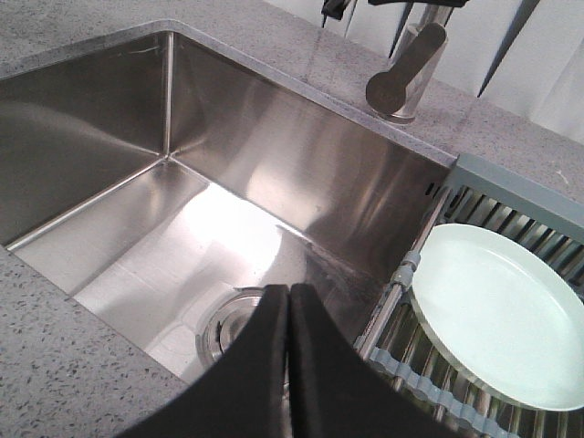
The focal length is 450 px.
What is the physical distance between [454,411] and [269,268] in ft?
0.971

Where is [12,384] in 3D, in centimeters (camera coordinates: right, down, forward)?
(-13.1, 8.4, 21.2)

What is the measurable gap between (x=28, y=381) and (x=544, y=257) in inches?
17.78

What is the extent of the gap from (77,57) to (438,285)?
1.374 feet

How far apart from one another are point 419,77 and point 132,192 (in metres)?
0.393

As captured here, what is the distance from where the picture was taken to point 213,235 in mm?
588

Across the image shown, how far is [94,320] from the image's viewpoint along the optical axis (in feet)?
0.803

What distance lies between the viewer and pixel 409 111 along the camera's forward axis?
48.9 cm

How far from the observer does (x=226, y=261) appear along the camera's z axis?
0.562 m

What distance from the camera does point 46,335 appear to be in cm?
23.3

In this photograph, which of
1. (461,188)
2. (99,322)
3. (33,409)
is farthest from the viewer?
(461,188)

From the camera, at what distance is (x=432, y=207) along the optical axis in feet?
1.559

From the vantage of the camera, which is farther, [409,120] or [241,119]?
[241,119]

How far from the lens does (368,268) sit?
592mm

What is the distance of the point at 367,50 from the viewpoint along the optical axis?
0.621 metres

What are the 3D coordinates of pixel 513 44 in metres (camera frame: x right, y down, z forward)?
(0.260, -0.189, 0.539)

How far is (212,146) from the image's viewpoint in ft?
2.061

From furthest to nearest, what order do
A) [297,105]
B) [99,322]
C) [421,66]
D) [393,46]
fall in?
[393,46] > [297,105] > [421,66] > [99,322]

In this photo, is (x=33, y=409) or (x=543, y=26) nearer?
(x=33, y=409)

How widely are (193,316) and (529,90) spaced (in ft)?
1.568

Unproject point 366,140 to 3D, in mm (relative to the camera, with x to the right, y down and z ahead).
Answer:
(82, -72, 504)

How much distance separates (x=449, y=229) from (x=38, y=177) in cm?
43.6

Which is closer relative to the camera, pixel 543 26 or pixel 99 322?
pixel 99 322
